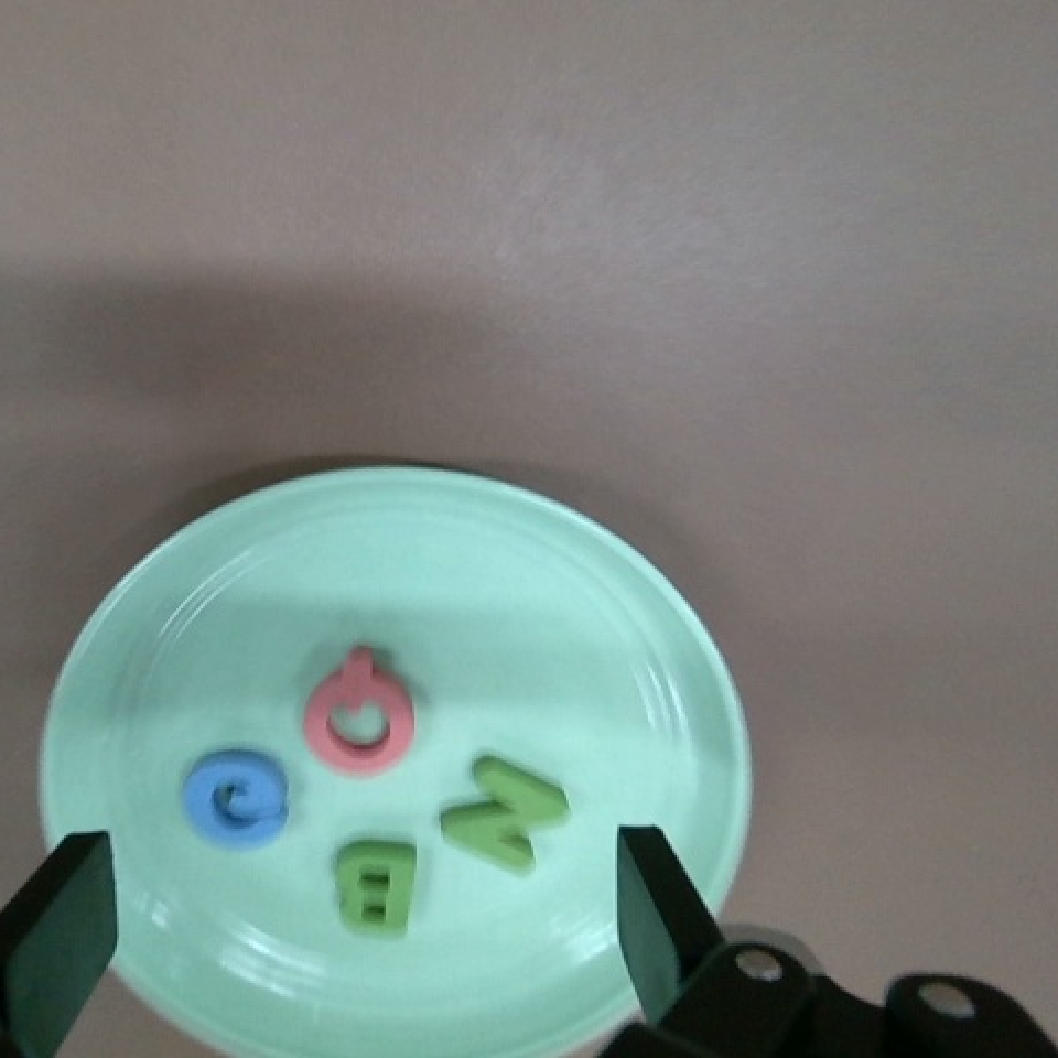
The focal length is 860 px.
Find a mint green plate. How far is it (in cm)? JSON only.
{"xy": [545, 651], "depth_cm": 25.2}
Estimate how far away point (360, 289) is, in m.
0.226
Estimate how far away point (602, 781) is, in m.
0.262
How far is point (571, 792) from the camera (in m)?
0.264
